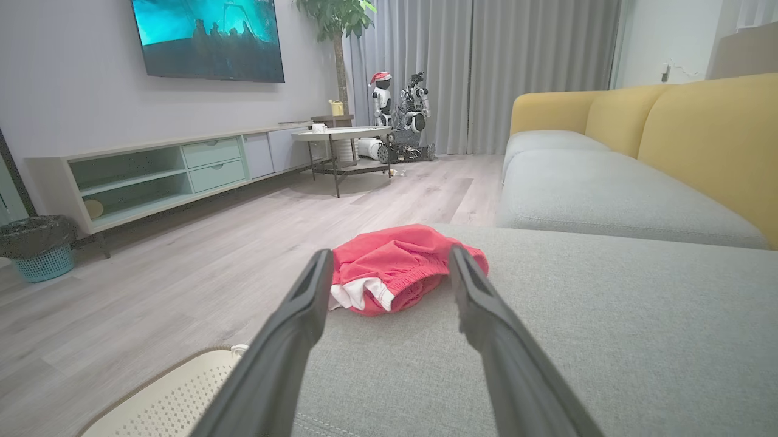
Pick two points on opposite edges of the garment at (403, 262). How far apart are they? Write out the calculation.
Actual span ≈ 10.1 cm
Opposite edges: (396, 227), (412, 305)
Apparent span = sqrt((412 - 396)^2 + (305 - 227)^2) = 80 px
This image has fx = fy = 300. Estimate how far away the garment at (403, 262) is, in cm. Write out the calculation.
Depth = focal length * actual span / apparent span = 300 * 10.1 / 80 = 37.9 cm
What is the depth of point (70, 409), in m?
0.644
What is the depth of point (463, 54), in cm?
340.5
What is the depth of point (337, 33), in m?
3.158
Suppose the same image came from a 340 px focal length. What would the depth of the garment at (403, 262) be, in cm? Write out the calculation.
Depth = focal length * actual span / apparent span = 340 * 10.1 / 80 = 42.9 cm
